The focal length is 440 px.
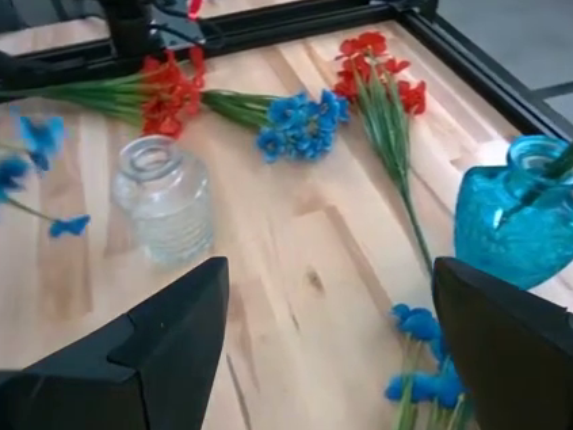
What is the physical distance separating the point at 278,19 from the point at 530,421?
644 millimetres

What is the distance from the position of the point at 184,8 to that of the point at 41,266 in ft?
1.262

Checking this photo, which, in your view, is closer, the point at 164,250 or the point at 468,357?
the point at 468,357

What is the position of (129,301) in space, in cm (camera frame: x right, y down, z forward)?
(-12.4, 6.8, 35.4)

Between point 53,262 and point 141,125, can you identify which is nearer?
point 53,262

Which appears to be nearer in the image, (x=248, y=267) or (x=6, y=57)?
(x=248, y=267)

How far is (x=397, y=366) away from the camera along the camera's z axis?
1.016 feet

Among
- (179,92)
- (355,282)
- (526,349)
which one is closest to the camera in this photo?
(526,349)

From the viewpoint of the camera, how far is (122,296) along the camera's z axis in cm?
35.8

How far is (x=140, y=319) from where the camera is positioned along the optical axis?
0.073m

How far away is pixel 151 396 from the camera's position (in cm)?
6.3

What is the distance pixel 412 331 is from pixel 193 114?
32.8cm

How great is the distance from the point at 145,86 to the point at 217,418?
0.362 meters

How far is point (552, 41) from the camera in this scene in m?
2.170

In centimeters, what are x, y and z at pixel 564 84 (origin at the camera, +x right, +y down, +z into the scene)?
(125.7, -58.9, 192.6)

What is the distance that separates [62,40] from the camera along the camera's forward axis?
629 millimetres

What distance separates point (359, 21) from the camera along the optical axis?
62.6 centimetres

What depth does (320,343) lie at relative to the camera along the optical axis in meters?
0.324

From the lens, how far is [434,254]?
0.368m

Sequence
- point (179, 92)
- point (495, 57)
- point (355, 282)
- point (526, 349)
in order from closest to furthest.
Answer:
1. point (526, 349)
2. point (355, 282)
3. point (179, 92)
4. point (495, 57)

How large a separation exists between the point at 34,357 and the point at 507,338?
345mm

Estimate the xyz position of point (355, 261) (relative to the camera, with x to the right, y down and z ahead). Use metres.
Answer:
(0.058, 0.038, 0.368)

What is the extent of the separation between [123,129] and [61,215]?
0.126 m
